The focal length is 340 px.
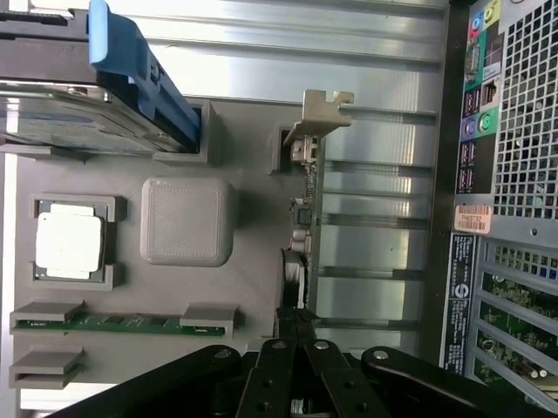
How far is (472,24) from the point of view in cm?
23.4

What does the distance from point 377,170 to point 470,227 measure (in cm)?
7.4

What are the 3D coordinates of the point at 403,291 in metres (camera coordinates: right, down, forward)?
(0.096, 0.060, 0.262)

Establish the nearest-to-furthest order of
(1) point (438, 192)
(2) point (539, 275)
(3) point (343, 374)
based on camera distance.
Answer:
(3) point (343, 374) → (2) point (539, 275) → (1) point (438, 192)

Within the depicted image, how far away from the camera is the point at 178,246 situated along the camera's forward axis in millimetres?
108

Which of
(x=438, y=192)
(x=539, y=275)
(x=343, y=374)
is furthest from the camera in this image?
(x=438, y=192)

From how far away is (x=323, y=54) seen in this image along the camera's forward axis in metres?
0.252

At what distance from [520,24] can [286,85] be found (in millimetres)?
144

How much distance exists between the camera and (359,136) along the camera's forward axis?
10.07 inches

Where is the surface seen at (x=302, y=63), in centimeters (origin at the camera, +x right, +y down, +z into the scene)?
(1.7, -11.0, 25.1)

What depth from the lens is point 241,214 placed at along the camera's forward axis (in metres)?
0.251

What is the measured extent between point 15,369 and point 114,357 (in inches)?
2.33

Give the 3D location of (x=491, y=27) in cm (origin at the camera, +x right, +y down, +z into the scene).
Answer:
(13.5, -11.8, 21.5)

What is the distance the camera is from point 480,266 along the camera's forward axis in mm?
242

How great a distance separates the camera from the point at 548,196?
0.167 metres

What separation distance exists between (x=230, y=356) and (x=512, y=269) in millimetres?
196

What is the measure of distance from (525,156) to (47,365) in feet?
1.055

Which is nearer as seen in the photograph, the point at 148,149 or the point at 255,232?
the point at 148,149

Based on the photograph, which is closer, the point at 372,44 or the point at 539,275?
the point at 539,275

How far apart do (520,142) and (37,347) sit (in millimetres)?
340

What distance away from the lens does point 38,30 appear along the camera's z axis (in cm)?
9.5

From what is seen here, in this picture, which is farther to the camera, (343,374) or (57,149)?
(57,149)

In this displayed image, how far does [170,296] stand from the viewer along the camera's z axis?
0.250 m
